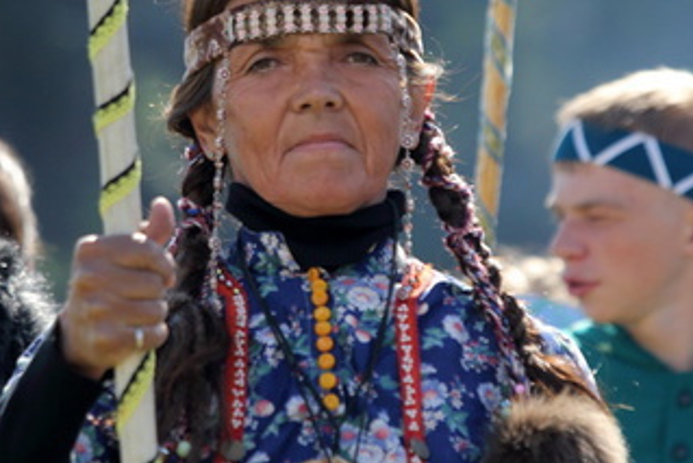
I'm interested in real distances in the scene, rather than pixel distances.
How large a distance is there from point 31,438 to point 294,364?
0.62m

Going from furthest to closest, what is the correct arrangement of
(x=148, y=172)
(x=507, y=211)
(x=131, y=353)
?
(x=507, y=211)
(x=148, y=172)
(x=131, y=353)

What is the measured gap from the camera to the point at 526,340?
6.41m

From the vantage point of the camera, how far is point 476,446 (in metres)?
6.13

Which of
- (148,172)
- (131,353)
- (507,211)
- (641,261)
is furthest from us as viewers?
(507,211)

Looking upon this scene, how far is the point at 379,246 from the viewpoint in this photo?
6435 mm

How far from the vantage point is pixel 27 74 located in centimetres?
2816

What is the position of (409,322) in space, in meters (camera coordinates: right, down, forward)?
(0.08, 0.12, 6.28)

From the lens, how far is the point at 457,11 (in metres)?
29.5

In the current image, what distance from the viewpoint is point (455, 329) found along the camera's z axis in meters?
6.34

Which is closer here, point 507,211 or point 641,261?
point 641,261

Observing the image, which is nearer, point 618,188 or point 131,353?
point 131,353

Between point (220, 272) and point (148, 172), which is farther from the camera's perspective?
point (148, 172)

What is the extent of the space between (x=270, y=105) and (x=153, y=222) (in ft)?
2.32

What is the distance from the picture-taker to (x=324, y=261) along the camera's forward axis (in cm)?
634

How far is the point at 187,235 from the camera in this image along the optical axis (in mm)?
6394

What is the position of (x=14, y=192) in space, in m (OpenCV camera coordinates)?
(-0.70, -0.08, 10.35)

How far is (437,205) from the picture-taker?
668 cm

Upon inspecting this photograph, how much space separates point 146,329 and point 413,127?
113cm

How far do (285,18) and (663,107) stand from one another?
4.44 metres

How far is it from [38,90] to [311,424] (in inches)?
876

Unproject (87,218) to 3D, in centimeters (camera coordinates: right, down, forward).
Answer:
(-150, -8, 2852)

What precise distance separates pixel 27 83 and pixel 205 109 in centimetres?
2168
